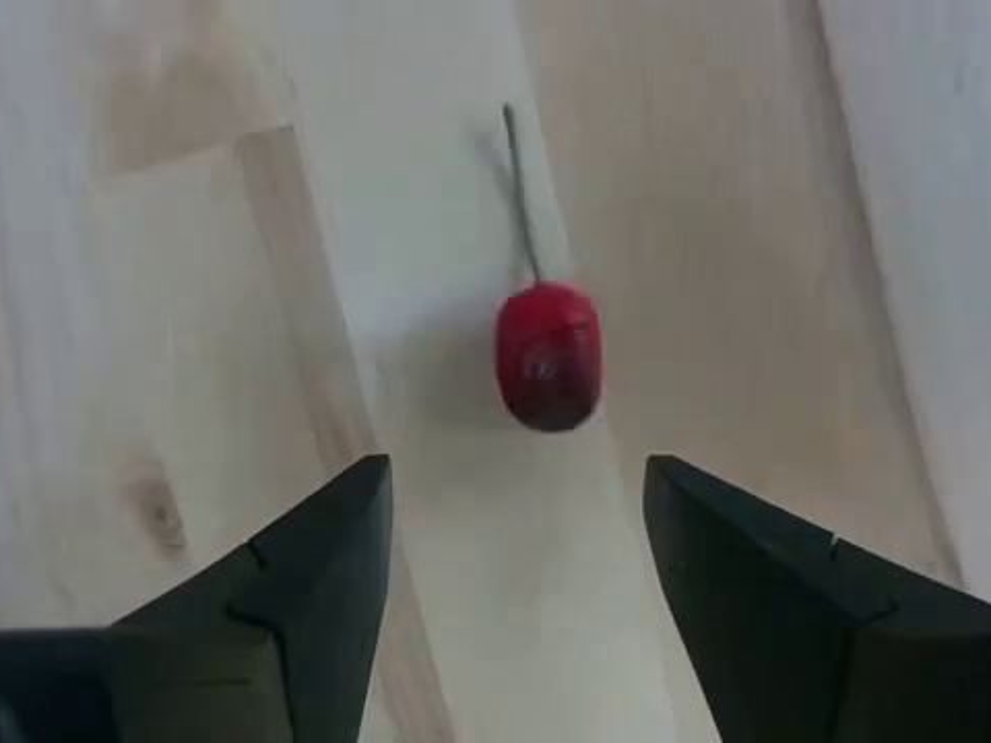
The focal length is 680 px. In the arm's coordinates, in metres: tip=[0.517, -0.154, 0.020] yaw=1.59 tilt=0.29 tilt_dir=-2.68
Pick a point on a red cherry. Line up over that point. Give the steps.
Red cherry: pixel (548, 358)
Where the gripper would land: (541, 456)
Error right in the image ≈ 0.001 m
Error up in the image ≈ 0.020 m
Image right, in the arm's axes = (cos(yaw), sin(yaw)) = (cos(1.59), sin(1.59)) = (-0.019, 1.000)
Image up, in the arm's axes = (-sin(yaw), cos(yaw)) = (-1.000, -0.019)
Move = error right × image right + error up × image up = 0.001 × (-0.019, 1.000) + 0.020 × (-1.000, -0.019) = (-0.020, 0.001) m
Target = tip + move = (0.517, -0.154) + (-0.020, 0.001) = (0.497, -0.153) m
Distance to move = √((-0.020)² + 0.001²) = 0.02002 m
Lined up before the move (within 0.02 m)? 0.02002 ≥ 0.02, so no
